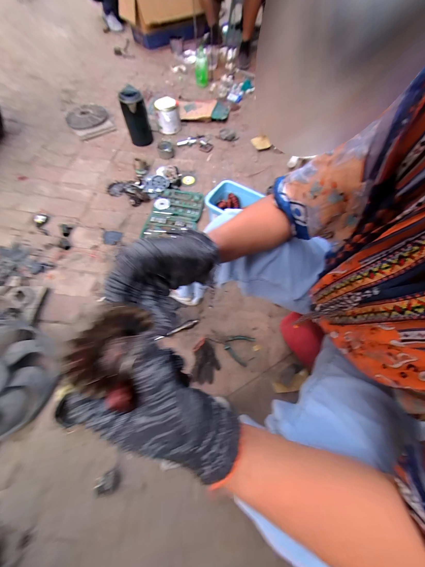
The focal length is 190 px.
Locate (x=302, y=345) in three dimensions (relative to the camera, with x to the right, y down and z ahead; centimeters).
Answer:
(27.8, 19.1, 58.0)

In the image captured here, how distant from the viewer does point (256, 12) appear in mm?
1392

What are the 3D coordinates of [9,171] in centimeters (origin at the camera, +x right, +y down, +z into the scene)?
(-120.8, -66.2, 111.1)

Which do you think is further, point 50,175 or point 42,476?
point 50,175

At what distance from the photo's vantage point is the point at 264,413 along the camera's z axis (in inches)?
24.22

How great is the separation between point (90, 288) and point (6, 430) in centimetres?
50.9

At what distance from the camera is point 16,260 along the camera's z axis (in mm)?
852

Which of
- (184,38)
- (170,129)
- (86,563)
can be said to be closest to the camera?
(86,563)

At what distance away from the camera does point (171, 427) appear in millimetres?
142

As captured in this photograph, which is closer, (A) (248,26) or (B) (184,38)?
(A) (248,26)

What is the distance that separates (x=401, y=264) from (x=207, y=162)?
1.24 m

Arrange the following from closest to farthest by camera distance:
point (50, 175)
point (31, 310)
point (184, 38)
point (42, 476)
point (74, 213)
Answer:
point (42, 476), point (31, 310), point (74, 213), point (50, 175), point (184, 38)

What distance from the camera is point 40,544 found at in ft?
1.68

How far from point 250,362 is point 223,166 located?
1099 mm

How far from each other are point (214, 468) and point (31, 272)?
1078 mm

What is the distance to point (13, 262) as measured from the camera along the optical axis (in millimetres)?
845

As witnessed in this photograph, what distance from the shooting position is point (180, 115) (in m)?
1.35

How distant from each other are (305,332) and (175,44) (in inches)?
105.76

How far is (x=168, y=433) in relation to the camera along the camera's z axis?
0.469 feet

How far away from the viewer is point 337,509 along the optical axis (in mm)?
161

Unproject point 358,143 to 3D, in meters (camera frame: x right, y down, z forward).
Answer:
(0.157, -0.151, 0.201)

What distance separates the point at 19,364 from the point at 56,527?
47.4 centimetres

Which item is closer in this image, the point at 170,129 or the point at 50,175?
the point at 50,175
